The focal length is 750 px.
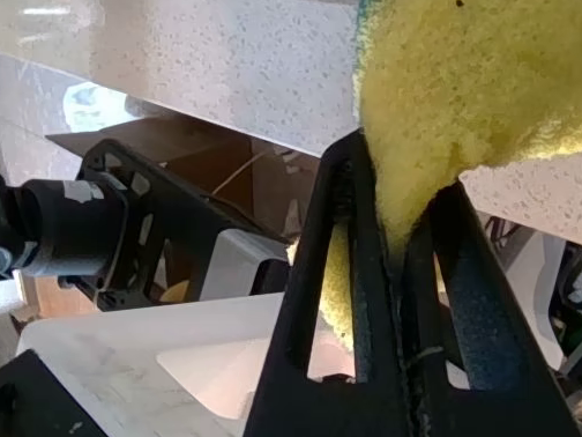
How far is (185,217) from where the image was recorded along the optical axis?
0.665 meters

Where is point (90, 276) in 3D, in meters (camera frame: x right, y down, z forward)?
(-0.188, 0.054, 0.711)

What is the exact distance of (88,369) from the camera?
0.352 meters

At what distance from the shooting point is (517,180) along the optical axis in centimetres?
37.8

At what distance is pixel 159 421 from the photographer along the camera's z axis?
33.3 centimetres

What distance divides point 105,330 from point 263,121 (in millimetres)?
195

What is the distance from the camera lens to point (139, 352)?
383mm

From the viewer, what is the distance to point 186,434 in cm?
33.0

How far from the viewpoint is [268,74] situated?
1.657 feet

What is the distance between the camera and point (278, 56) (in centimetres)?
49.2

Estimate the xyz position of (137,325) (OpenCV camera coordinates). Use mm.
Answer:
(-82, 56, 405)

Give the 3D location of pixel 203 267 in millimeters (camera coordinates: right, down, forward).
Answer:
(-74, 40, 639)

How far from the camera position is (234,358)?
1.435 ft
